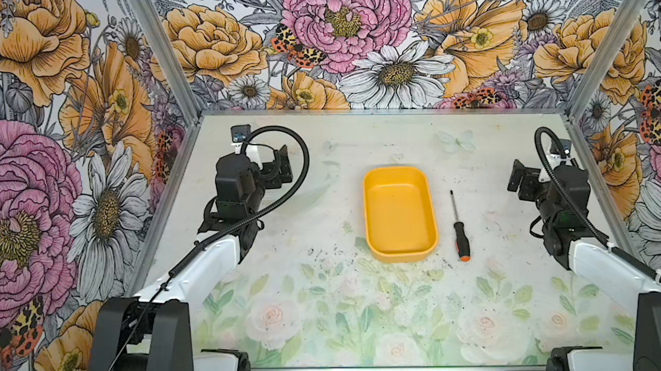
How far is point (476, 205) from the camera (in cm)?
103.4
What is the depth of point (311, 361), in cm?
79.4
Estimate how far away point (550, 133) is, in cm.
70.6
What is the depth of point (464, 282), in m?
0.90
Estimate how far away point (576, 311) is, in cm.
85.9
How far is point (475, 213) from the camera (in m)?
1.02
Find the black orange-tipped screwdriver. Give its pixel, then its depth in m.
(463, 249), 0.924 m
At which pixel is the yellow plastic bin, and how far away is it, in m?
(401, 225), 0.978 m
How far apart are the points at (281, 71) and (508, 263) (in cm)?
79.9
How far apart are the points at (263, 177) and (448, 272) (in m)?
0.48
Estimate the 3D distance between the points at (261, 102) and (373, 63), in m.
0.38
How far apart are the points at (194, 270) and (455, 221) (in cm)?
64.1
